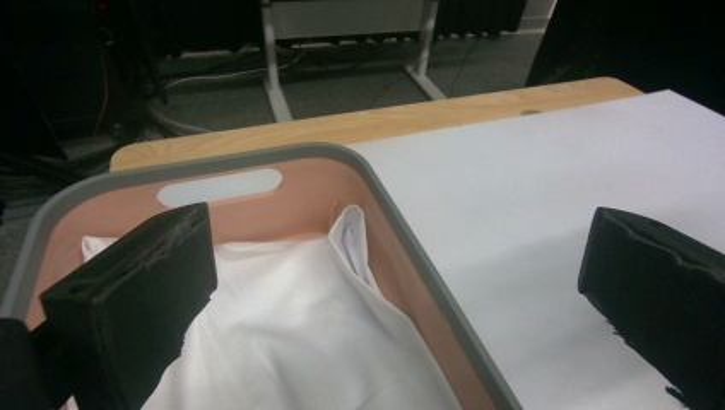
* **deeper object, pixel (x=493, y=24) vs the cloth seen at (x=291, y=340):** pixel (x=493, y=24)
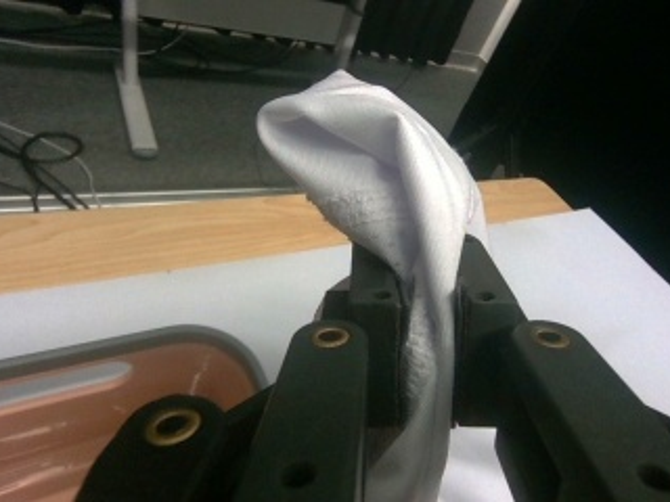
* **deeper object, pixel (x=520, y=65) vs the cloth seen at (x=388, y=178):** pixel (x=520, y=65)
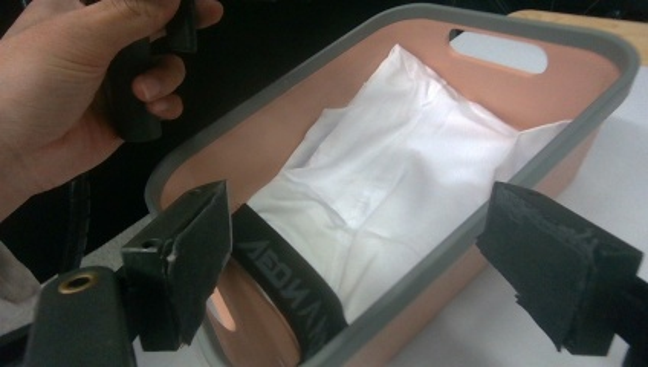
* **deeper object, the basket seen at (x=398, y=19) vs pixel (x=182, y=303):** basket seen at (x=398, y=19)
